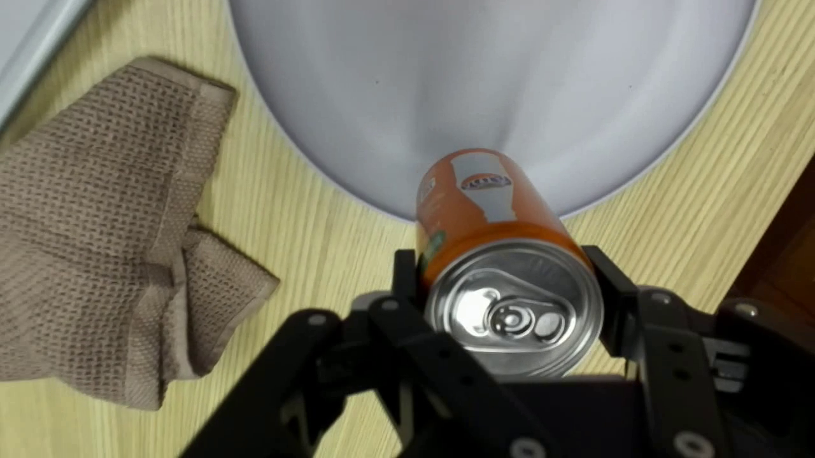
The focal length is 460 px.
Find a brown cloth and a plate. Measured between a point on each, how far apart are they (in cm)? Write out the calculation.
Brown cloth: at (128, 254), depth ≈ 26.2 cm
Plate: at (573, 95), depth ≈ 26.4 cm
Difference in the image plane ≈ 26.7 cm
Depth difference = 26.4 - 26.2 = 0.2 cm
Distance = √(difference in the image plane² + depth difference²) = √(26.7² + 0.2²) = 26.7 cm
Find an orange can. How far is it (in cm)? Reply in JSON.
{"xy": [503, 254], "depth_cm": 13.5}
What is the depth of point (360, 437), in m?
0.383
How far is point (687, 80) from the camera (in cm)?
25.7
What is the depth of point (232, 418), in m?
0.083
